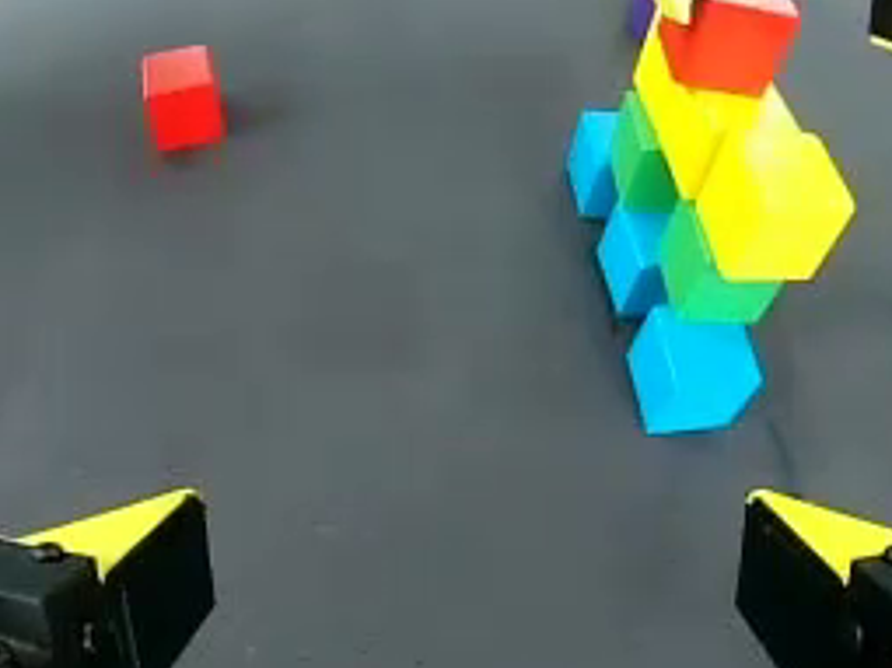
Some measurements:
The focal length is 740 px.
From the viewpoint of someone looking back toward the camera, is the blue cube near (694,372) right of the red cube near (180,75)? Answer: no
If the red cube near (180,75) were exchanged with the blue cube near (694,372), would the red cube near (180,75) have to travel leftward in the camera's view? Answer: no
